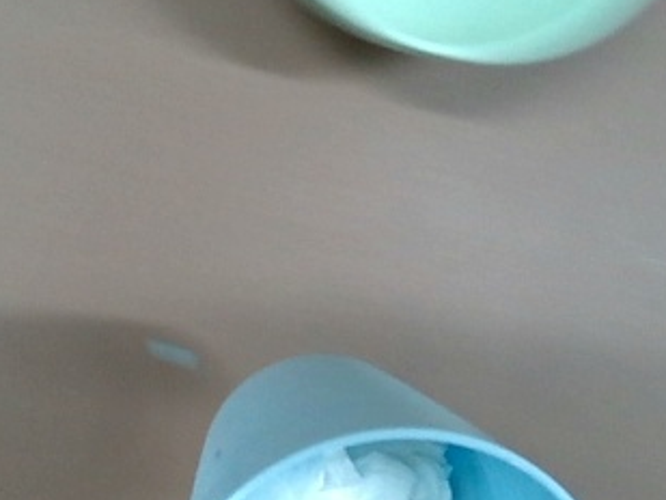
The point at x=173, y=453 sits 0.270 m from the camera.
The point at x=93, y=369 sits 0.261 m from the camera.
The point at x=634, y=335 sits 0.321 m from the camera.
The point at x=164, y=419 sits 0.268 m from the camera.
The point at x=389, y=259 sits 0.289 m from the camera.
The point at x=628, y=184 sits 0.316 m from the camera.
